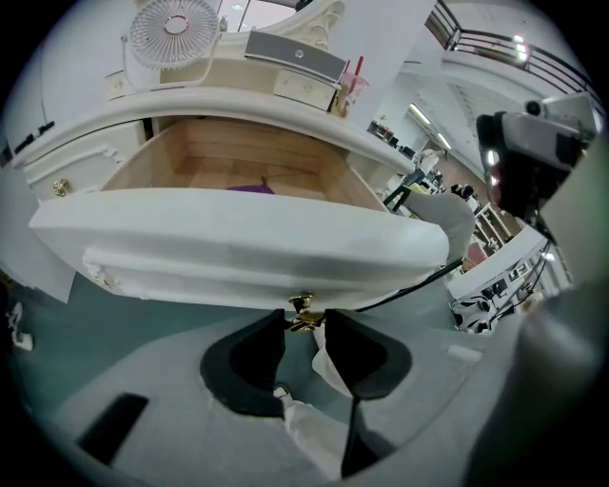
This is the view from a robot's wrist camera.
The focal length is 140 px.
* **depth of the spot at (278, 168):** 28.0cm
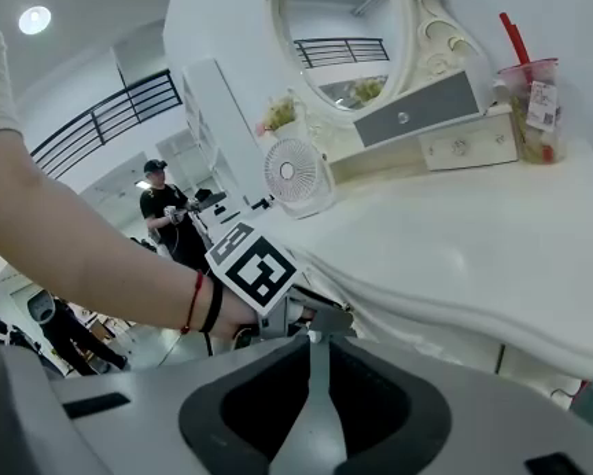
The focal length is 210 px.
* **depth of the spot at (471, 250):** 14.5cm
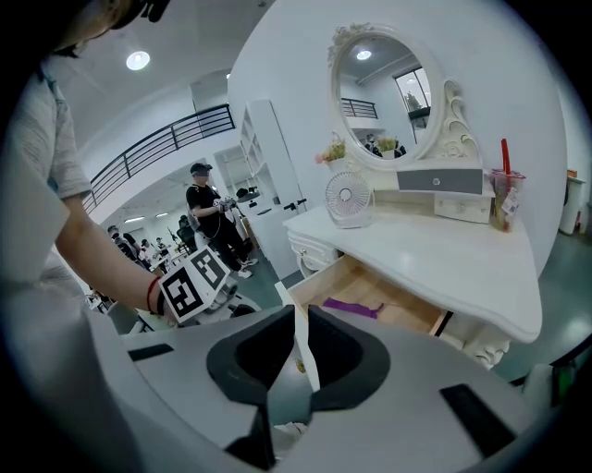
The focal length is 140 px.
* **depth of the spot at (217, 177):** 281.0cm
